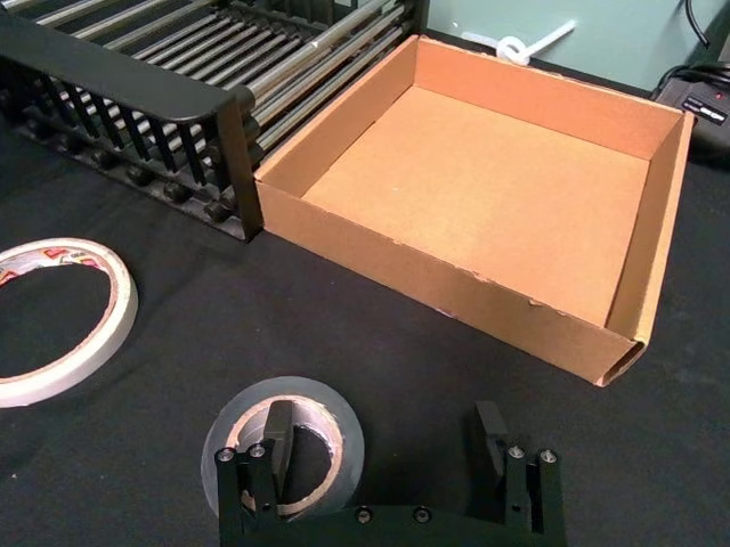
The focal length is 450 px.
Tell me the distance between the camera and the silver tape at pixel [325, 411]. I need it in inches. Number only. 7.1
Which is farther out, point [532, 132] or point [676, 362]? point [532, 132]
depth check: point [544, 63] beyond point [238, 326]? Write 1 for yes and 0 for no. 1
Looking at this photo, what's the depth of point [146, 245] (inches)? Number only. 10.2
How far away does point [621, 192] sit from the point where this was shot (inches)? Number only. 11.6
